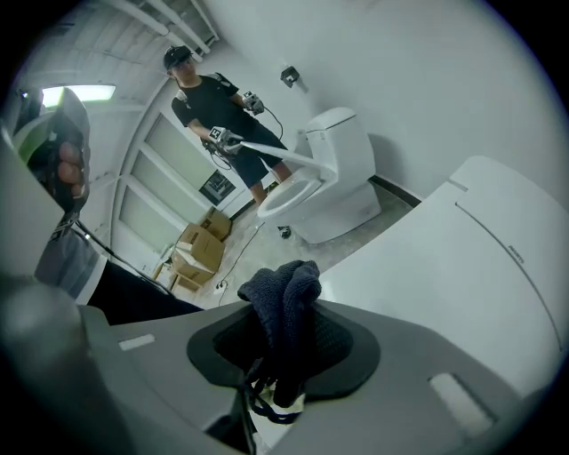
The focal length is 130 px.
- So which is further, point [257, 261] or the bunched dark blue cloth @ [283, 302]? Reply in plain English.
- Of the two, point [257, 261] and the bunched dark blue cloth @ [283, 302], the farther is point [257, 261].
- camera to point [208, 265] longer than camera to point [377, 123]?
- yes
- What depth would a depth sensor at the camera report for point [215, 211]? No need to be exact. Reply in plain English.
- The scene depth at point [215, 211] is 2.4 metres.
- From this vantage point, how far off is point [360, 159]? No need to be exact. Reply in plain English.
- The range from the camera to point [360, 159] is 0.5 metres.
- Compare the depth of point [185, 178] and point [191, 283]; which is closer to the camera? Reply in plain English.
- Comparing point [185, 178] and point [191, 283], the smaller distance from the camera belongs to point [191, 283].
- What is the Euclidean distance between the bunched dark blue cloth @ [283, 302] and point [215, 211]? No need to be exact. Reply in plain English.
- The distance separating the bunched dark blue cloth @ [283, 302] and point [215, 211] is roughly 2.7 metres.
